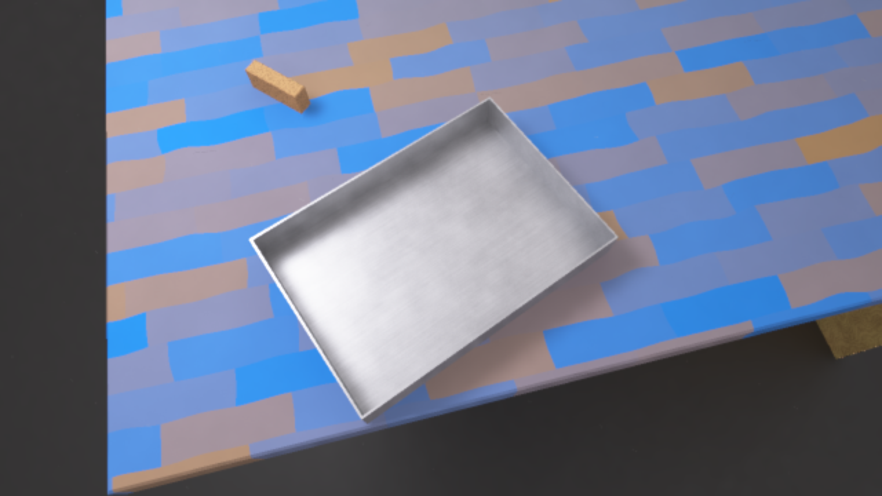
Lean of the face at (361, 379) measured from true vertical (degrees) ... 90°
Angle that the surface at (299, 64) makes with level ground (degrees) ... 0°
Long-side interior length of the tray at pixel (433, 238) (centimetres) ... 22.3 cm
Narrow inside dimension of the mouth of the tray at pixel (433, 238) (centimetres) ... 15.5 cm
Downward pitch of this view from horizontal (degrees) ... 67°
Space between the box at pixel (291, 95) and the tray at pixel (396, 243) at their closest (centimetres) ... 10.0 cm
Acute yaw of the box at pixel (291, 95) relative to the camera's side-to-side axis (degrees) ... 32°
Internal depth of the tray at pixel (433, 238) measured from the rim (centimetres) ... 2.9 cm
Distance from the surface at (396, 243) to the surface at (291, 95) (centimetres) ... 16.0 cm
